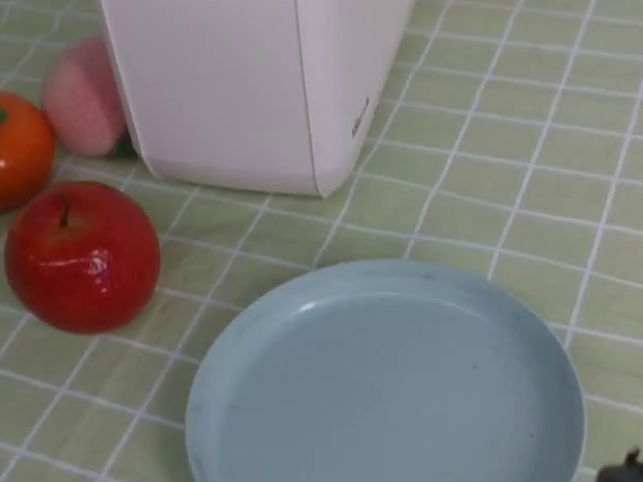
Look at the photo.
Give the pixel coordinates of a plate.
(383, 425)
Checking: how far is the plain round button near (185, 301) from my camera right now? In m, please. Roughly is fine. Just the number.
Not in view
